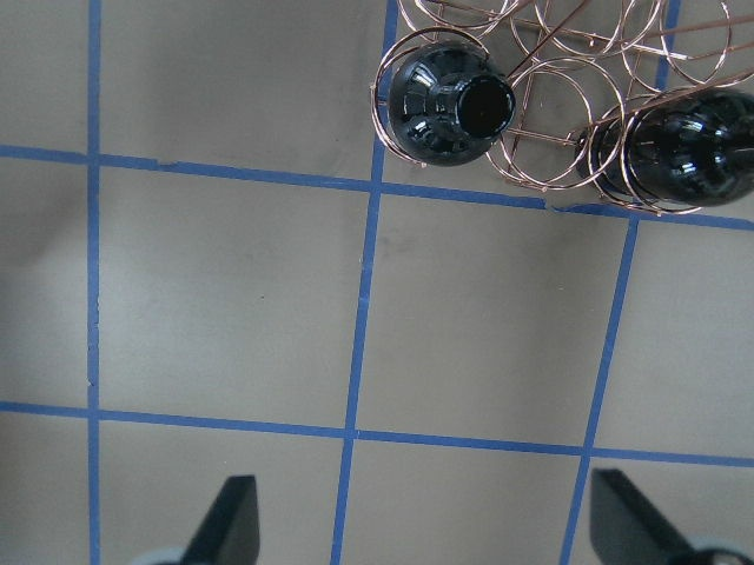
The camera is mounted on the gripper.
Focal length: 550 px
### What is the remaining forward travel for the fingers to reach the bottle at column 451, row 102? (in inches)
roughly 3.5 inches

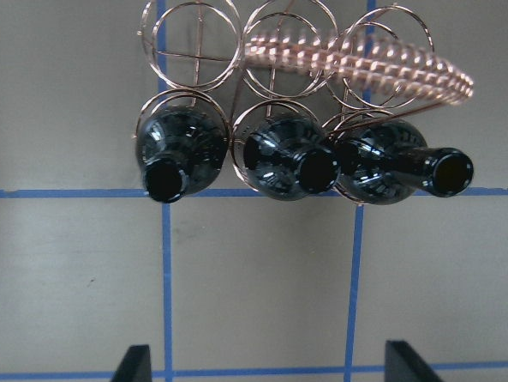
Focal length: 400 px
### What is the remaining forward travel for the fingers to reach the bottle at column 389, row 162? (in inches)
roughly 5.6 inches

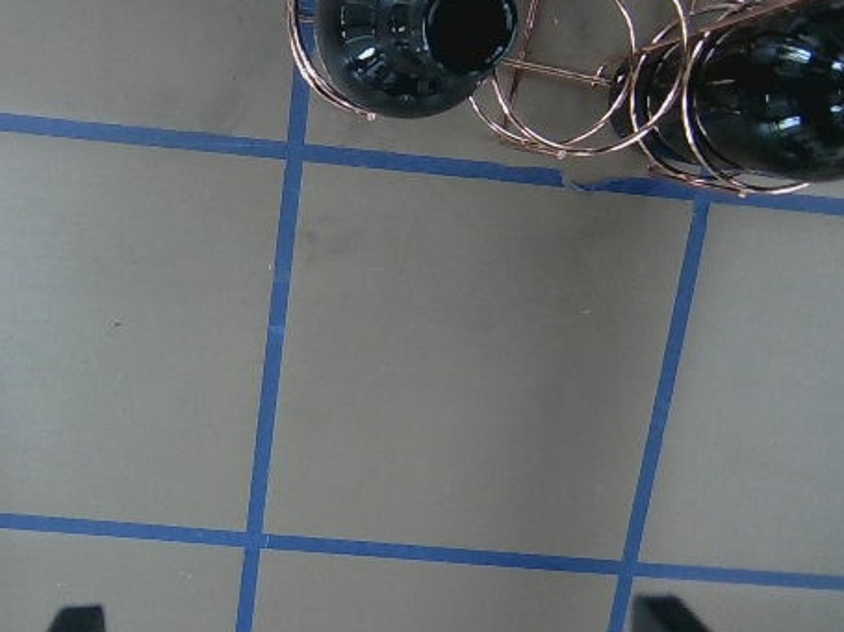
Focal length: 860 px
### What is the remaining forward travel for the fingers to reach the bottle at column 416, row 19? (in inches)
roughly 3.4 inches

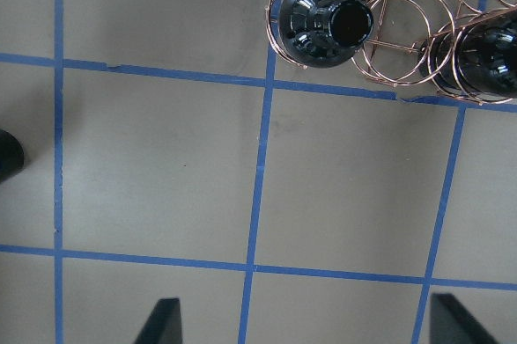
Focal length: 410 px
### What is the remaining forward travel for the fingers to reach the bottle at column 326, row 21? (in inches)
roughly 3.5 inches

